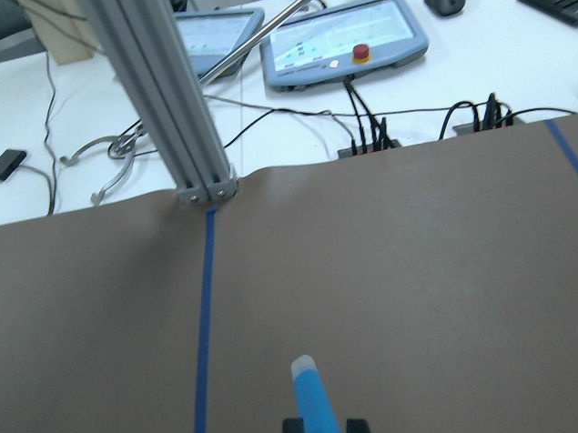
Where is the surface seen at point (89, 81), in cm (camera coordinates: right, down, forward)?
(-45.3, -30.8, 95.2)

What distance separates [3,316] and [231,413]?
291 millimetres

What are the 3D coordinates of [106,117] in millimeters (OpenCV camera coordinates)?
(-369, -201, 850)

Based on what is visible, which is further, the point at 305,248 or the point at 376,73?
the point at 376,73

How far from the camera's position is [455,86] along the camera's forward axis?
2.355 feet

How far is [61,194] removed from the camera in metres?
0.731

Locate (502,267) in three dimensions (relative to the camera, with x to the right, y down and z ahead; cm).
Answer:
(19.8, 4.8, 38.8)

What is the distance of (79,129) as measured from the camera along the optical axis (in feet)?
2.766

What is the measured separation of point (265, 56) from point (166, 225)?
1.554 ft

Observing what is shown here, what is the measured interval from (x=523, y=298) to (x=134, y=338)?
0.363 m

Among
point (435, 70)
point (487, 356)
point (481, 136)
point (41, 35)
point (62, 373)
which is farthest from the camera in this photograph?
point (41, 35)

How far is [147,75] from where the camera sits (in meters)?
0.379

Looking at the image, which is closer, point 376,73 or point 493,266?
point 493,266

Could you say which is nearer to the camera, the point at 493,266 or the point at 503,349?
the point at 503,349

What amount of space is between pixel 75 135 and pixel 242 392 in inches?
26.88

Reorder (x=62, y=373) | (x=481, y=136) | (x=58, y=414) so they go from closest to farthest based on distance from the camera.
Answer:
1. (x=58, y=414)
2. (x=62, y=373)
3. (x=481, y=136)

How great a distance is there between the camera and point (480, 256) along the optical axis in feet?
1.310

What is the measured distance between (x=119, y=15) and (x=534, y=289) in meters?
0.424

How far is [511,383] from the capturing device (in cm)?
32.7

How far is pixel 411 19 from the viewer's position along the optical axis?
0.803 meters

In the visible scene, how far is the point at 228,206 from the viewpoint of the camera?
494 mm

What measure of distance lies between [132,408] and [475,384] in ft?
0.950

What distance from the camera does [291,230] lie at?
45.8 cm
